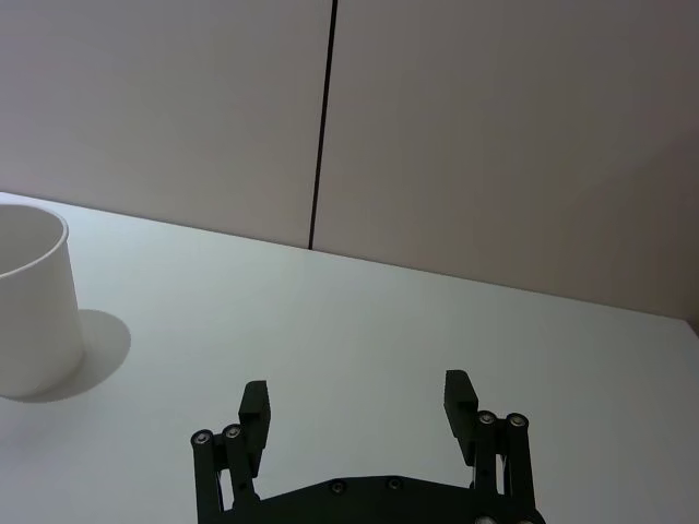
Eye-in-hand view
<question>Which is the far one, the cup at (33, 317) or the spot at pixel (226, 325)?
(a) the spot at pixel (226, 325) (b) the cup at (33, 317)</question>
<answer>(a)</answer>
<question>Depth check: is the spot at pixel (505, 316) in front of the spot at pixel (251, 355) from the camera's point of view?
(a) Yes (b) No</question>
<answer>(b)</answer>
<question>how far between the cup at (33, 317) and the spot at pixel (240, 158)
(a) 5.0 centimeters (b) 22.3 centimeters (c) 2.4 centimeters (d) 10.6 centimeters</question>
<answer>(b)</answer>
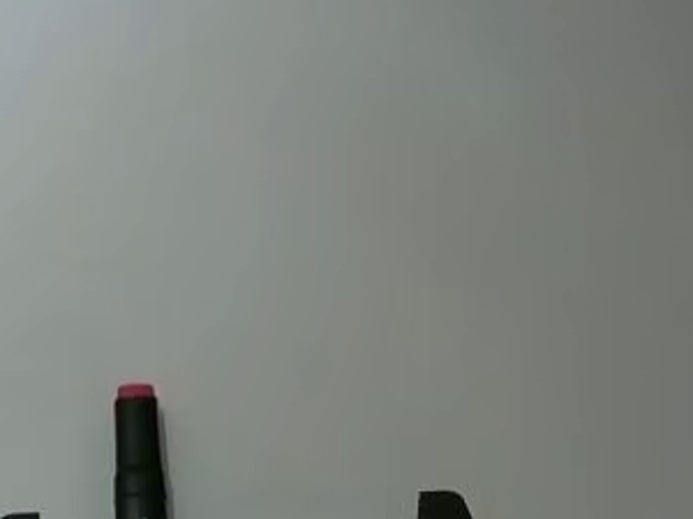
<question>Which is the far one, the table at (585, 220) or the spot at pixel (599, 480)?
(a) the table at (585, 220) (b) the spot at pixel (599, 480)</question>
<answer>(a)</answer>
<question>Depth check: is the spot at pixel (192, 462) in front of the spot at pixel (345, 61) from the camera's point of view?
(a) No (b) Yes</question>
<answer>(b)</answer>
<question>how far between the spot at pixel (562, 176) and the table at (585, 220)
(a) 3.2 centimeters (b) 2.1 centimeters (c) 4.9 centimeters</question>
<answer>(b)</answer>
